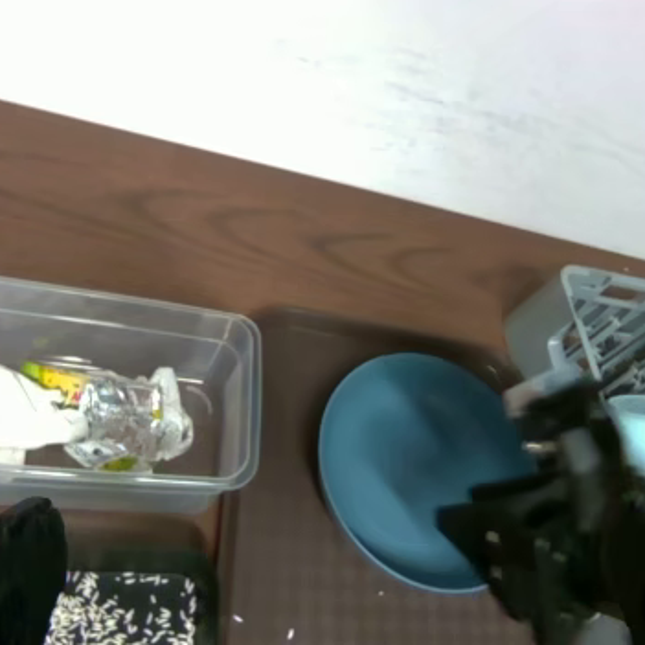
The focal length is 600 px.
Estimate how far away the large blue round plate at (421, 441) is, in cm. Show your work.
Physical size ≈ 18.9 cm
Opposite edges: (377, 562), (459, 367)
Size in the image = √((459 − 377)² + (562 − 367)²) = 212 px
Distance from the camera = focal length × physical size / size in the image = 600 × 18.9 / 212 = 53.5 cm
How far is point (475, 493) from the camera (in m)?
0.39
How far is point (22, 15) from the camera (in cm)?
54.4
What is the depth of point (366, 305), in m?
0.62
